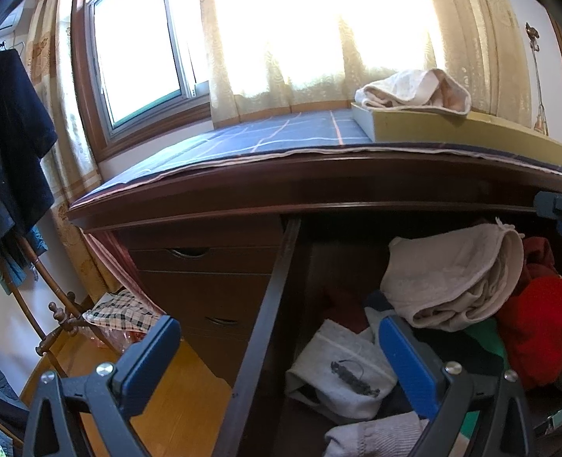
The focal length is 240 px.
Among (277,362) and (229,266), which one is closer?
(277,362)

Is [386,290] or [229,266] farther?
[229,266]

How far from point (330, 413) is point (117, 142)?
50.73 inches

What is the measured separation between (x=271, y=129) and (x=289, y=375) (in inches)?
14.21

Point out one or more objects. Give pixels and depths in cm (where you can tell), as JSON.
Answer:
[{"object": "blue checked cloth", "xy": [247, 138]}, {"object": "beige undergarment", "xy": [454, 279], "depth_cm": 15.8}]

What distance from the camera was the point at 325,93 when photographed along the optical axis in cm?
64.9

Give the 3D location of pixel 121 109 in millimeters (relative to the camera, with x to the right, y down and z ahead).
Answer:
(-819, -640, 930)

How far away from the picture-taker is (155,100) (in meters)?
0.866

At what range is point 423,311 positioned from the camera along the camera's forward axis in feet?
0.488

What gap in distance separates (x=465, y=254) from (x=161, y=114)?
1088mm

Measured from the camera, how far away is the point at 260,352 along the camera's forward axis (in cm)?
12.3

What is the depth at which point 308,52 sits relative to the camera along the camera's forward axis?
57.7cm

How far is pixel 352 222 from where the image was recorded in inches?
14.66

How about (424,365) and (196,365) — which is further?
(196,365)

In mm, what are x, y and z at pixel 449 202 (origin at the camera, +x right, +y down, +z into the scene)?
(159, -29, 186)

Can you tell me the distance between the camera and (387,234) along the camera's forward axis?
33.3 centimetres

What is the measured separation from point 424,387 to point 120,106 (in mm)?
1418

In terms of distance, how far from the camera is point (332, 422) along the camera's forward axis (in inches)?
5.16
